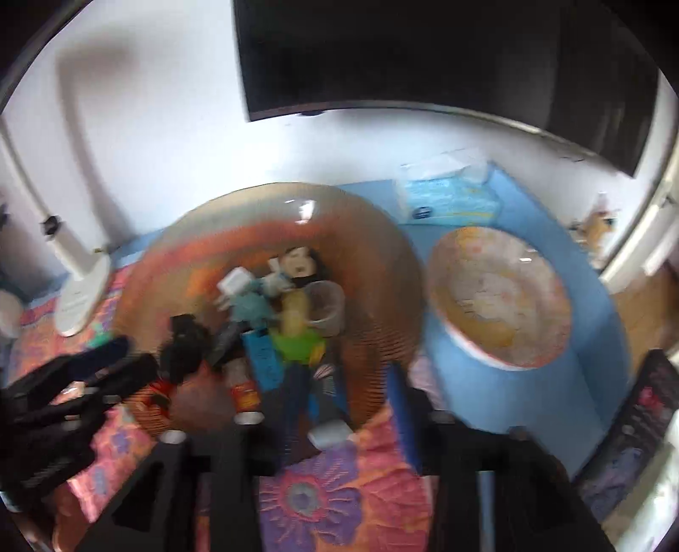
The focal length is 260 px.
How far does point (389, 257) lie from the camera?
0.218 metres

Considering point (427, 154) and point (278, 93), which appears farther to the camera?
point (427, 154)

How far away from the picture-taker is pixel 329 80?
170 mm

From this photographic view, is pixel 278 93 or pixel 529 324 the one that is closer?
pixel 278 93

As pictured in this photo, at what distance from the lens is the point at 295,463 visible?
17.2 centimetres

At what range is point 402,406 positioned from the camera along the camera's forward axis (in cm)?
8.0

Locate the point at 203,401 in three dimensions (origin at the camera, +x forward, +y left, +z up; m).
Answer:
(0.178, 0.112, -0.082)

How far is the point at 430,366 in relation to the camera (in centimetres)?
22.2

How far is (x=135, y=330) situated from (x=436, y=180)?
1.220 ft

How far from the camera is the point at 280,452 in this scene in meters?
0.059

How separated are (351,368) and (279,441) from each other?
15.3 centimetres

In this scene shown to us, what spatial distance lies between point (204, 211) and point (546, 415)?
1.378 feet

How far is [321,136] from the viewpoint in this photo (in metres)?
0.300

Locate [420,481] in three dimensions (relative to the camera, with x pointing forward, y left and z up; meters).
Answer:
(0.161, -0.060, -0.140)

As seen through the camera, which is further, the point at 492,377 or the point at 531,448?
the point at 492,377

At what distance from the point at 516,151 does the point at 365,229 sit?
37.6cm

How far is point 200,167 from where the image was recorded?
0.947 feet
